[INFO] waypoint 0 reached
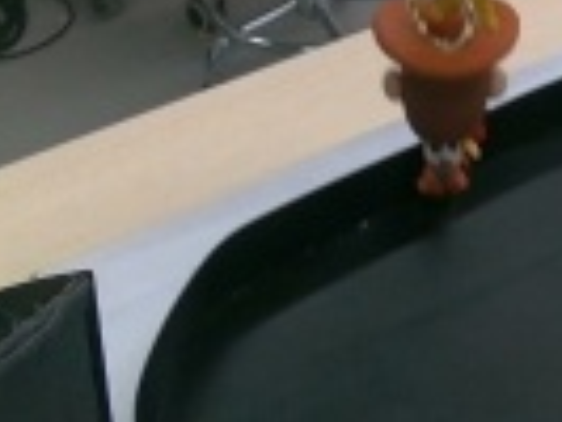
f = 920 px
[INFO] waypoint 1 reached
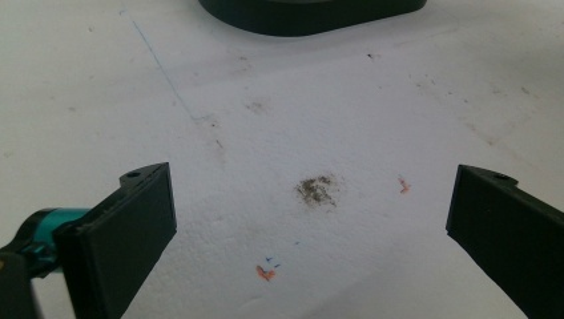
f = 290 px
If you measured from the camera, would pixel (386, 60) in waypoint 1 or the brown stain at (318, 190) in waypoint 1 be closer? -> the brown stain at (318, 190) in waypoint 1
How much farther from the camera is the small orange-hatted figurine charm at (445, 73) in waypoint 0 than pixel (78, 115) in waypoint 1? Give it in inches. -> 3.0 inches
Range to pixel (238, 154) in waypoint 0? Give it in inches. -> 16.9 inches
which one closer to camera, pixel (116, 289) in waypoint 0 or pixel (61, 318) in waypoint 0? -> pixel (61, 318) in waypoint 0
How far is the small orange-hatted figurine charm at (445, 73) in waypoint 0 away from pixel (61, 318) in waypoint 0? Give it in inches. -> 7.1 inches
